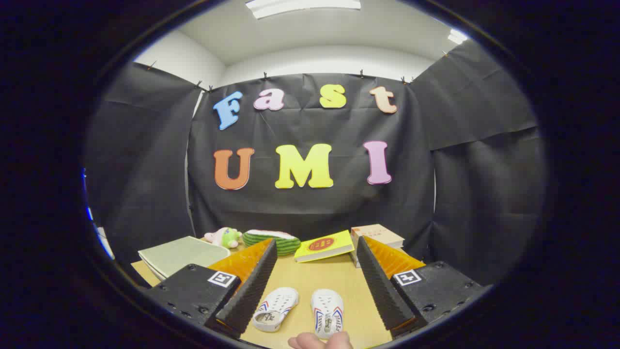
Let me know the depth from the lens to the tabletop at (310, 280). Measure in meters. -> The photo places the tabletop at (310, 280) at a depth of 0.452 m.
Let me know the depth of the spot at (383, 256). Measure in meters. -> The photo places the spot at (383, 256) at a depth of 0.100 m.
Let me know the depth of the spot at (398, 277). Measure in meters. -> The photo places the spot at (398, 277) at a depth of 0.061 m.
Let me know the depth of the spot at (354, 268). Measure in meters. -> The photo places the spot at (354, 268) at a depth of 0.521 m.
